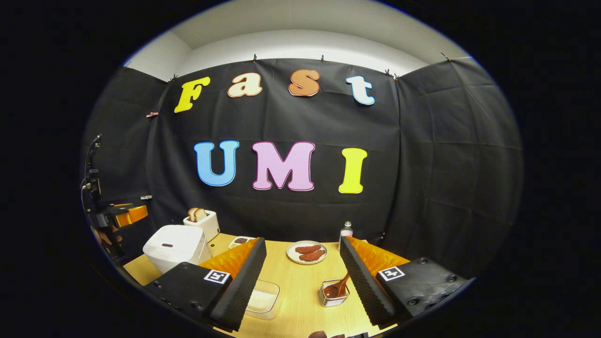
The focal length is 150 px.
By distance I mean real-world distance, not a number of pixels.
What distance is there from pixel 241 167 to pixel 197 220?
0.434m

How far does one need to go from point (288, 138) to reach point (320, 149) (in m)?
0.195

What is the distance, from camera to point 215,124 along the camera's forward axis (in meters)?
0.784

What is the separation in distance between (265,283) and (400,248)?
88.1 centimetres

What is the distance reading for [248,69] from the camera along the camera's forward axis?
782 millimetres

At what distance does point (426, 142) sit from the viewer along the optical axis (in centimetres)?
67.0

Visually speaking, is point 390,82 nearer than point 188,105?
No

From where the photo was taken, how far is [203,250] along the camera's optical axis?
0.421 m

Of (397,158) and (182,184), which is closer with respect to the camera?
(182,184)

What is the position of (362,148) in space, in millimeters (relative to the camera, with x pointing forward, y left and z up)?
(851, -369, 161)

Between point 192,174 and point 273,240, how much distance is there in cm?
72.0

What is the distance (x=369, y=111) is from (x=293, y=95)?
50.2 centimetres

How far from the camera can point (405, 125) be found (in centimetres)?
82.3

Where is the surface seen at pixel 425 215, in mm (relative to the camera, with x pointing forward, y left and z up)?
(630, -742, -296)

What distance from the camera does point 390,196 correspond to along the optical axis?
890 millimetres

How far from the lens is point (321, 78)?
0.812 metres

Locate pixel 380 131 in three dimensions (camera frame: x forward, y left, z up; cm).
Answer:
(85.1, -51.6, 29.8)

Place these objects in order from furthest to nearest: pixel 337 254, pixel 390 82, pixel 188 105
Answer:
1. pixel 390 82
2. pixel 188 105
3. pixel 337 254

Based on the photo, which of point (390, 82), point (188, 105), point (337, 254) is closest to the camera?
point (337, 254)

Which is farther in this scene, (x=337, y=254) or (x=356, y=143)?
(x=356, y=143)

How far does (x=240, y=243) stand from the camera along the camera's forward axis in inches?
26.84

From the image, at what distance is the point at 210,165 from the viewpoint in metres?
0.809

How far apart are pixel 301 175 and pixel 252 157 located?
1.007 ft
